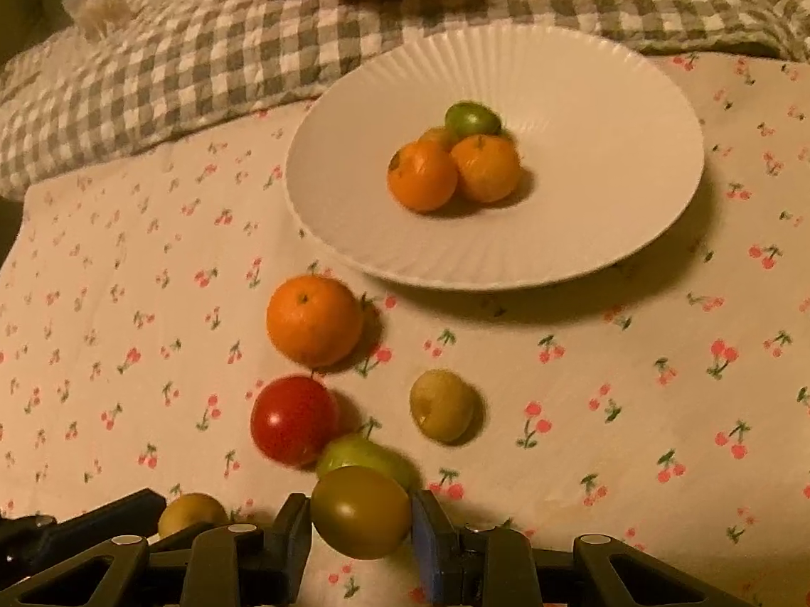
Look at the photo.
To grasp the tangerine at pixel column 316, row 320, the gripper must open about 1.7in.
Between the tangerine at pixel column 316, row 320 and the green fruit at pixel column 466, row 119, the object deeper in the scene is the green fruit.
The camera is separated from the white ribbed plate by 9.4in.
